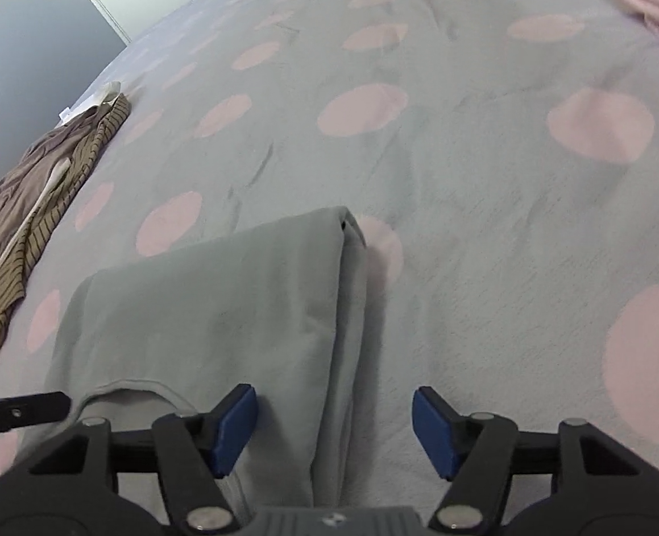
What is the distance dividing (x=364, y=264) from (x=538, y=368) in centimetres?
9.3

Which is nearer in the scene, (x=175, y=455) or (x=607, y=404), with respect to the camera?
(x=175, y=455)

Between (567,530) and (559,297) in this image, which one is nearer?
(567,530)

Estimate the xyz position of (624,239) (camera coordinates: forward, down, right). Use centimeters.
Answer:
(16.3, -1.6, 13.7)

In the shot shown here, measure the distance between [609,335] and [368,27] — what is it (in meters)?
0.411

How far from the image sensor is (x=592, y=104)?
216mm

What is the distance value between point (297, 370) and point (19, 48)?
2504mm

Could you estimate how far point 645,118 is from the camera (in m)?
0.193

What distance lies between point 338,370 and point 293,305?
0.113ft

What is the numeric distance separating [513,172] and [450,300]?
0.281 ft

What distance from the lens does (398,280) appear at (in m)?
0.209

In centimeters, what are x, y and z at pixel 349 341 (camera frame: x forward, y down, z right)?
(18.2, 3.1, 0.9)

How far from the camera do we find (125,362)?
0.200m

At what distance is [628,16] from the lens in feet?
0.837

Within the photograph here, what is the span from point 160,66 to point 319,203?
2.313 feet

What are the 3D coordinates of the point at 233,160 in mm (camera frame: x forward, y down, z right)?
(350, -92, -82)

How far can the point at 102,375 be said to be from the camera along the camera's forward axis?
204 mm

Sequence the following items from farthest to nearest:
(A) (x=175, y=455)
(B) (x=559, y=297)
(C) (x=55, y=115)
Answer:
(C) (x=55, y=115), (B) (x=559, y=297), (A) (x=175, y=455)

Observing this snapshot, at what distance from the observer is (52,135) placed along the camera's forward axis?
60.5cm

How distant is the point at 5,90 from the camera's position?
1527mm

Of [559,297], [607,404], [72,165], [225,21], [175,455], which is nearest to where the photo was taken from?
[175,455]

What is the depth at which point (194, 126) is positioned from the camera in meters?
0.442
